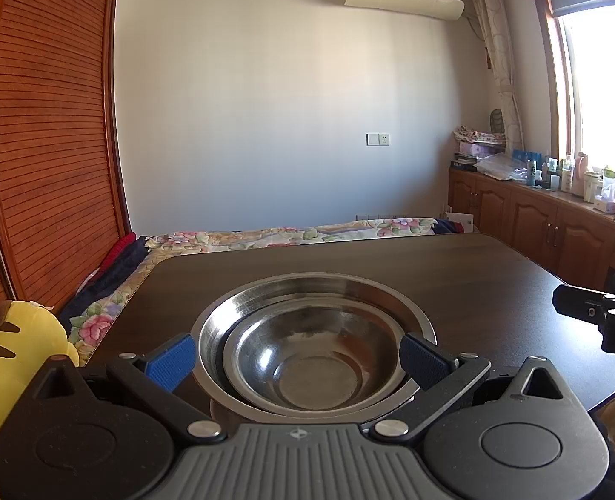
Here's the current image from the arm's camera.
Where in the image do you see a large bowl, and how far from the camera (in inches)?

(313, 291), 10.4 inches

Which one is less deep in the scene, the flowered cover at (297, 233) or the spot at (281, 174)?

the flowered cover at (297, 233)

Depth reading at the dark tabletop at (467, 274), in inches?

16.7 inches

